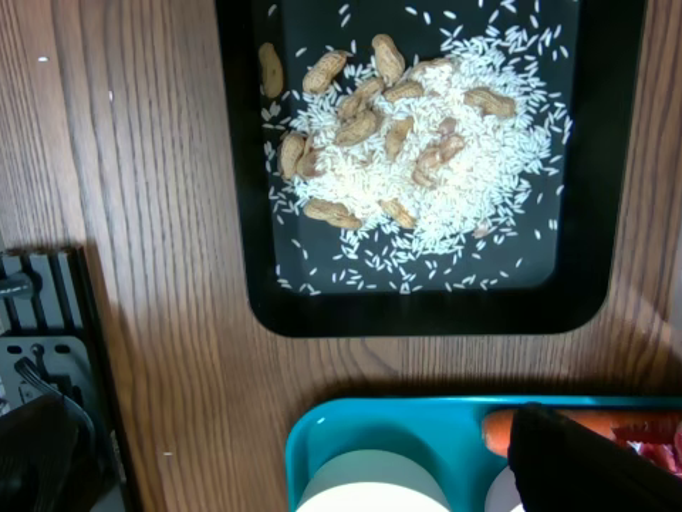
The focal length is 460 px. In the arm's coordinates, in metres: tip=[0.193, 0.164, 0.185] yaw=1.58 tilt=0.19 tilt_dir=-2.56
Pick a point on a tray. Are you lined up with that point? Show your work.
Tray: at (526, 306)
Where the gripper would land: (323, 223)
Error right in the image ≈ 0.119 m
Error up in the image ≈ -0.043 m
Image right, in the arm's axes = (cos(yaw), sin(yaw)) = (cos(1.58), sin(1.58)) = (-0.009, 1.000)
Image up, in the arm's axes = (-sin(yaw), cos(yaw)) = (-1.000, -0.009)
Move = error right × image right + error up × image up = 0.119 × (-0.009, 1.000) + (-0.043) × (-1.000, -0.009) = (0.042, 0.119) m
Goal = tip + move = (0.193, 0.164) + (0.042, 0.119) = (0.235, 0.283) m
Distance to move = √(0.042² + 0.119²) = 0.126 m
Lined up (within 0.02 m)? 0.126 ≥ 0.02, so no
